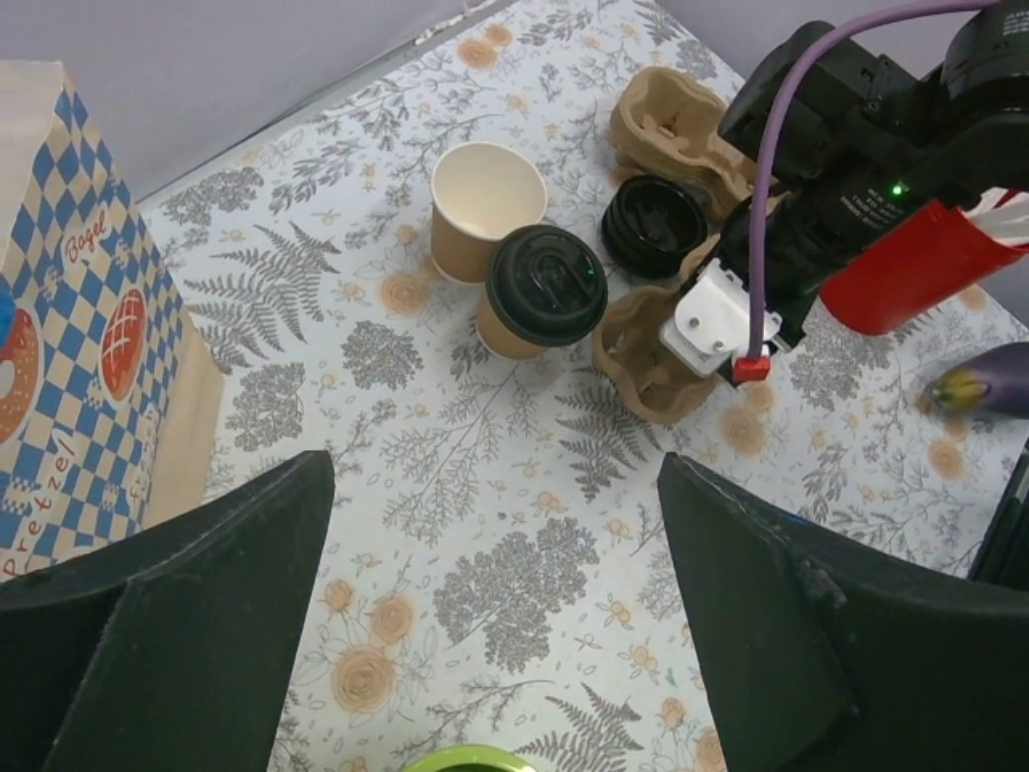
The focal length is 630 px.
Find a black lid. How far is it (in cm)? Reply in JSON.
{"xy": [544, 282], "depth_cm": 42.6}
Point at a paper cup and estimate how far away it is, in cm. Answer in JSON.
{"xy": [487, 188], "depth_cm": 47.7}
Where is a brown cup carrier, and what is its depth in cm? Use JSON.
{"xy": [666, 116], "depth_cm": 62.1}
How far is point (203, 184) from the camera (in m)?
0.508
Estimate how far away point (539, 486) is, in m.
0.486
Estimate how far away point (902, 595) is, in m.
0.067
